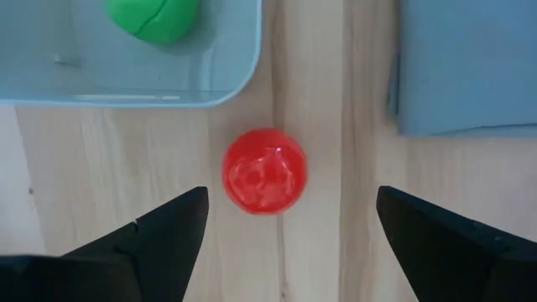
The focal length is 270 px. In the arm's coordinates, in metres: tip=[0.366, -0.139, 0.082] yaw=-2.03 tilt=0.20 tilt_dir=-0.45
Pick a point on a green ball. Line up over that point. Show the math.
Green ball: at (157, 20)
Where the gripper would land: (288, 174)
Error right in the picture ≈ -0.070 m
Error up in the picture ≈ 0.083 m
Picture right, in the arm's axes = (cos(yaw), sin(yaw)) = (cos(-2.03), sin(-2.03)) = (-0.443, -0.896)
Picture up, in the arm's axes = (-sin(yaw), cos(yaw)) = (0.896, -0.443)
Move = error right × picture right + error up × picture up = -0.070 × (-0.443, -0.896) + 0.083 × (0.896, -0.443) = (0.105, 0.026) m
Target = tip + move = (0.366, -0.139) + (0.105, 0.026) = (0.471, -0.113) m
Distance to move = √(0.105² + 0.026²) = 0.108 m
Lined up before moving (within 0.02 m)? 0.108 ≥ 0.02, so no
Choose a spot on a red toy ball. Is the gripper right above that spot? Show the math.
Red toy ball: at (265, 162)
Where the gripper would land: (288, 174)
Error right in the picture ≈ -0.013 m
Error up in the picture ≈ 0.007 m
Picture right, in the arm's axes = (cos(yaw), sin(yaw)) = (cos(-2.03), sin(-2.03)) = (-0.443, -0.896)
Picture up, in the arm's axes = (-sin(yaw), cos(yaw)) = (0.896, -0.443)
Move = error right × picture right + error up × picture up = -0.013 × (-0.443, -0.896) + 0.007 × (0.896, -0.443) = (0.012, 0.009) m
Target = tip + move = (0.366, -0.139) + (0.012, 0.009) = (0.378, -0.130) m
Distance to move = √(0.012² + 0.009²) = 0.015 m
Lined up (within 0.02 m)? 0.015 < 0.02, so yes
